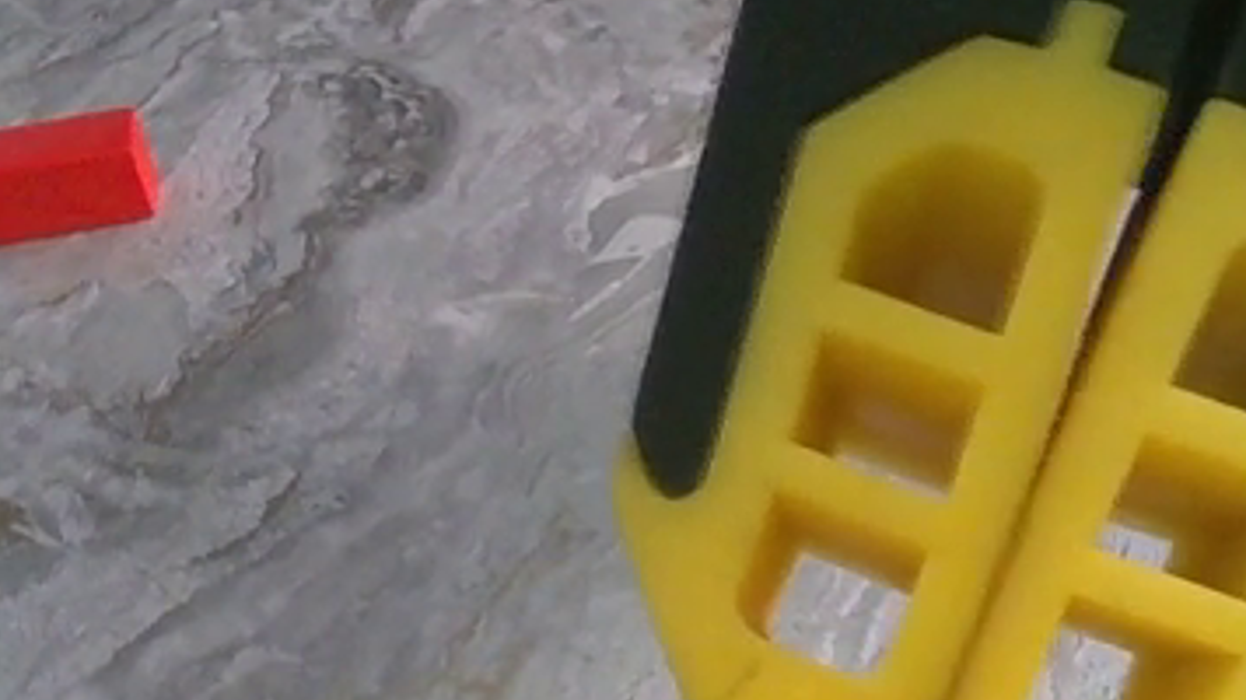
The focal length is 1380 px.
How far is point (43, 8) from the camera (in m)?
0.611
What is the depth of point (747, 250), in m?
0.087
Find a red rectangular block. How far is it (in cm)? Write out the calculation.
Pixel: (82, 169)
Edges: (45, 122), (66, 232)
Span in pixels = √((66 - 45)² + (232 - 122)²) = 112 px
Physical span ≈ 3.8 cm
Distance from the camera = focal length × physical span / span in pixels = 1380 × 3.8 / 112 = 46.8 cm
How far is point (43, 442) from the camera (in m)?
0.401
